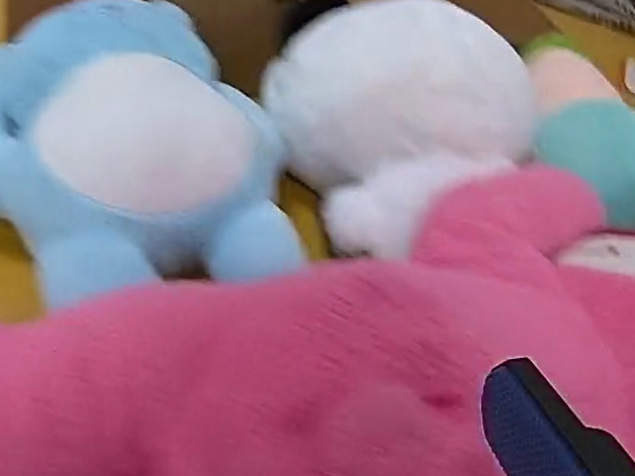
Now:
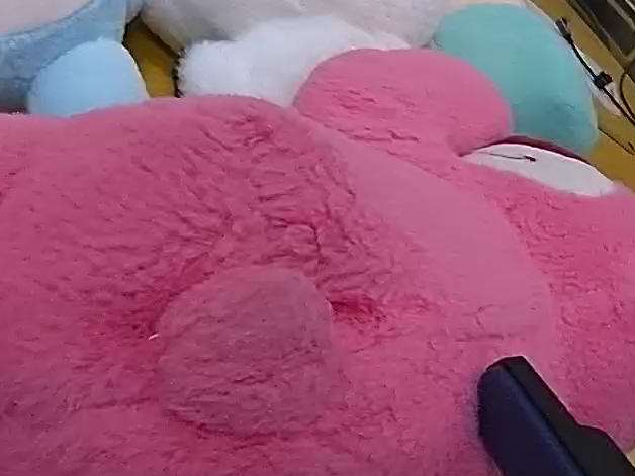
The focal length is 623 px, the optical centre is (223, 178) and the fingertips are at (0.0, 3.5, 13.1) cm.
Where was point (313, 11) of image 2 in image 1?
[425, 150]
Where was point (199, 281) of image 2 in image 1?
[340, 396]
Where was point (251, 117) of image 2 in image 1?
[367, 281]
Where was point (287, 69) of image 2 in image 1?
[409, 203]
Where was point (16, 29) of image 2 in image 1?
[190, 206]
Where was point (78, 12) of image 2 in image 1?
[237, 186]
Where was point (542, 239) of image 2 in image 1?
[614, 322]
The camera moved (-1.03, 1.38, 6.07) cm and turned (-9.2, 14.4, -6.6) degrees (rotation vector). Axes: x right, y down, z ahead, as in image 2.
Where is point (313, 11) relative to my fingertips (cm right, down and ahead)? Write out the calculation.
Match in image 1: (425, 150)
Lens distortion: too large to triangulate
Depth: about 25.4 cm
Right of the camera: about 3.8 cm
Down from the camera: about -7.0 cm
Offset = (right, down, depth) - fingertips = (3.8, -7.0, 25.4) - (0.0, 3.5, 13.1) = (3.8, -10.5, 12.3) cm
Would closing now pinch that exact spot? no
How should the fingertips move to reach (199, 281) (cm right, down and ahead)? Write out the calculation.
Match in image 1: (340, 396)
Lens distortion: too large to triangulate
Depth: about 10.2 cm
Right of the camera = (x - centre x) * depth / focal length = (199 - 223) * 10.2 / 623 = -0.4 cm
Down from the camera = (y - centre y) * depth / focal length = (281 - 178) * 10.2 / 623 = 1.7 cm
Offset = (right, down, depth) - fingertips = (-0.4, 1.7, 10.2) - (0.0, 3.5, 13.1) = (-0.4, -1.8, -2.9) cm
Would closing now pinch that exact spot? no
